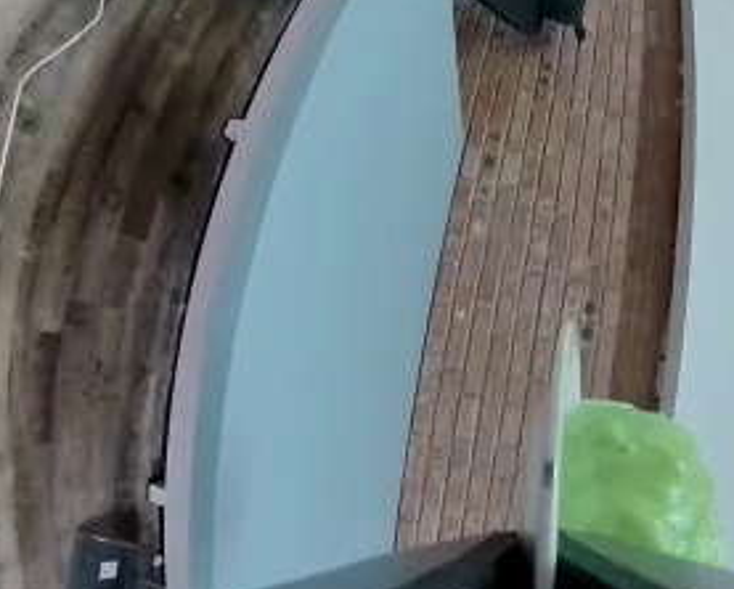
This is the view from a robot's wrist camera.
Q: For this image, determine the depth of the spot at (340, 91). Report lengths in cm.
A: around 39.6 cm
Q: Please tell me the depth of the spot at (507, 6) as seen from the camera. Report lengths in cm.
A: around 93.3 cm
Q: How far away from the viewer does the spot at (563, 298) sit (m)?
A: around 0.973 m
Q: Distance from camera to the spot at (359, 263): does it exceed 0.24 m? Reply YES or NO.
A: YES
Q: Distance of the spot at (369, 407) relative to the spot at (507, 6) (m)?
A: around 1.056 m
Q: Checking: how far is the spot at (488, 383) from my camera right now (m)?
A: around 0.982 m
